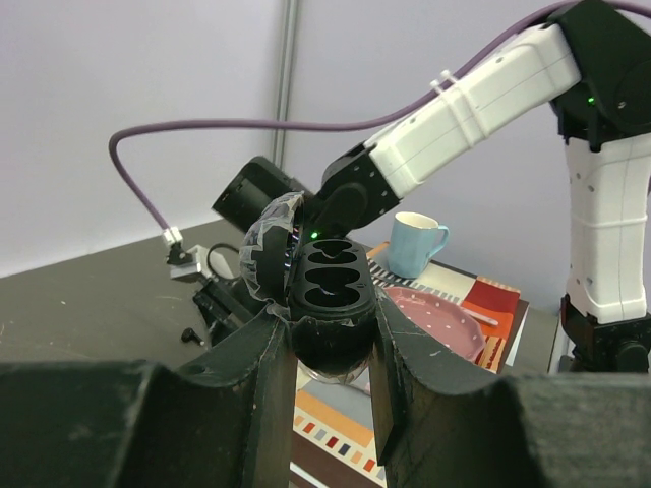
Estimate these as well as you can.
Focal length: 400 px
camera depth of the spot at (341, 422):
0.42m.
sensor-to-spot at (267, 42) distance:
0.90m.
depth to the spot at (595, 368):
0.43m.
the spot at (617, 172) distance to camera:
0.35m.
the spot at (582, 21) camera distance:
0.30m.
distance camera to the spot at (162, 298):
0.59m.
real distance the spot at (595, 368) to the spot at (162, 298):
0.57m.
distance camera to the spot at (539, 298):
0.78m.
